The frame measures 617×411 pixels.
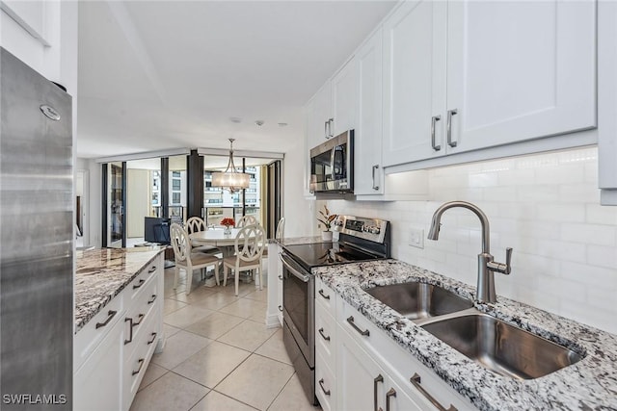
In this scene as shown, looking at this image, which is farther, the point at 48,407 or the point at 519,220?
the point at 519,220

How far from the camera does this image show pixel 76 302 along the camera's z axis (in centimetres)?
106

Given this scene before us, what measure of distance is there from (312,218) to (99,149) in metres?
4.59

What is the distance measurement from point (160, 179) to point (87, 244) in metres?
2.48

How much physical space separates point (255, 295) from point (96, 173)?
552cm

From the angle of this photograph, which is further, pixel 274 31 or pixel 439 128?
pixel 274 31

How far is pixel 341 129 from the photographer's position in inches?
73.8

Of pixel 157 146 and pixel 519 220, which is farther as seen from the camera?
pixel 157 146

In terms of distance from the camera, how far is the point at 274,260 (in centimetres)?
261

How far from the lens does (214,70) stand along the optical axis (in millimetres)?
2033

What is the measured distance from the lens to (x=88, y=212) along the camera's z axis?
6.20m

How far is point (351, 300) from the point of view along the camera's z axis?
115 cm

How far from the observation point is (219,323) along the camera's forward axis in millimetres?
2746

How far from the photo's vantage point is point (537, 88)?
2.39ft

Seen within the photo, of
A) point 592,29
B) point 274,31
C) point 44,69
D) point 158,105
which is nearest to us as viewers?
point 592,29

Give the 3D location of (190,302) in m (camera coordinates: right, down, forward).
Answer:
(-1.47, 1.21, 3.29)

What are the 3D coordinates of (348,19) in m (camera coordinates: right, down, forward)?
(0.22, -1.02, 1.46)

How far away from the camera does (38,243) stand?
0.61 meters

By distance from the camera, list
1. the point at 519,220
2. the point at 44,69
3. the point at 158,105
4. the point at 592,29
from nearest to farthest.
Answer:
the point at 592,29 < the point at 44,69 < the point at 519,220 < the point at 158,105

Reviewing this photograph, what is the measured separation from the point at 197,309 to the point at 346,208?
212cm

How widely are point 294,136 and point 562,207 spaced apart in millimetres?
3636

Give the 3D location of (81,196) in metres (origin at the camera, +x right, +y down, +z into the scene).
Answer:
(-5.38, -0.21, 6.30)

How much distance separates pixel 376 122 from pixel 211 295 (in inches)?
124
